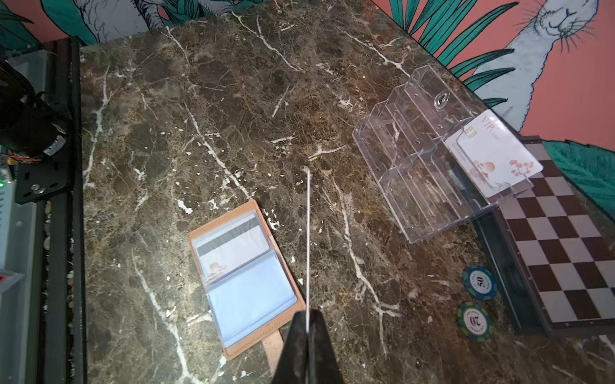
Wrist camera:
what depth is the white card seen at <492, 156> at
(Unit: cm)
It's roughly 25.3 cm from the lens.
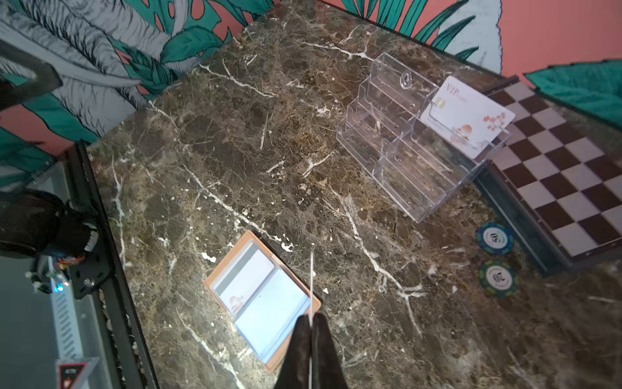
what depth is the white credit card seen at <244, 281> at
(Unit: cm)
It's roughly 32.9 cm from the lens.
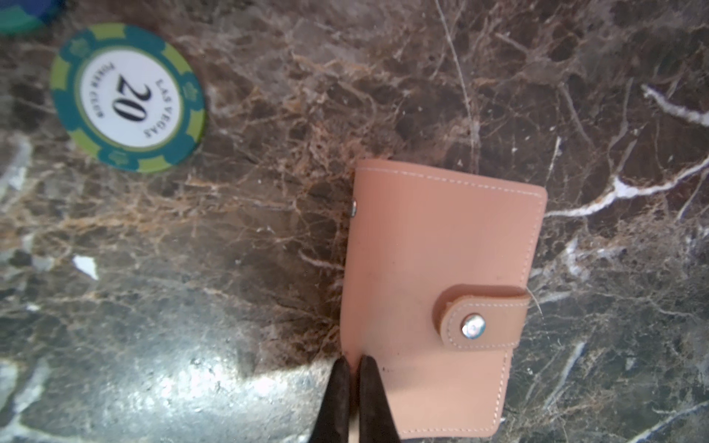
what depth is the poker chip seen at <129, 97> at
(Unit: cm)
It's roughly 7.6 cm from the lens.
